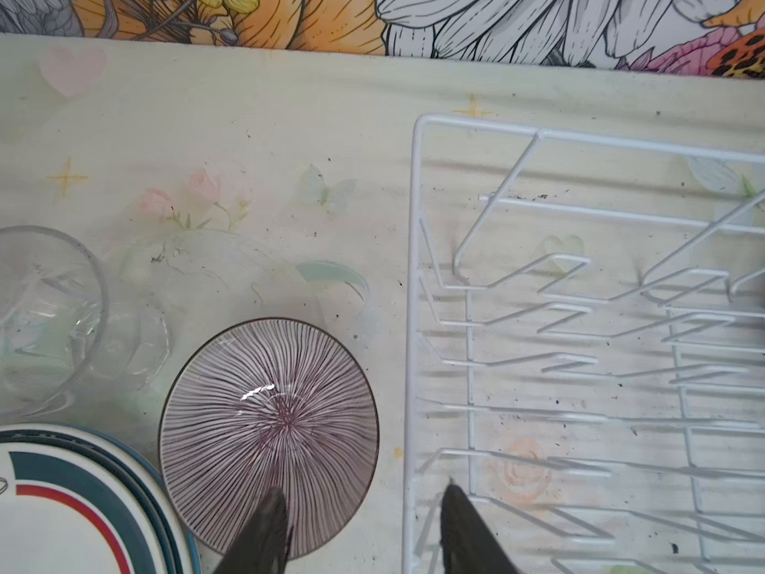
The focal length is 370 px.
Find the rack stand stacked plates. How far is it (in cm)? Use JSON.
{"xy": [0, 552], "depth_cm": 19.6}
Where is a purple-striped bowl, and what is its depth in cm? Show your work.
Position in the image: (269, 417)
Endpoints: (158, 427), (378, 446)
Apparent span = √((378 - 158)² + (446 - 427)²) = 221 px
Actual span ≈ 11.6 cm
Depth = focal length × actual span / apparent span = 370 × 11.6 / 221 = 19.4 cm
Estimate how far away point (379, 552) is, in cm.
23.2
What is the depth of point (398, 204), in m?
0.291
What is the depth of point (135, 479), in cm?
20.1
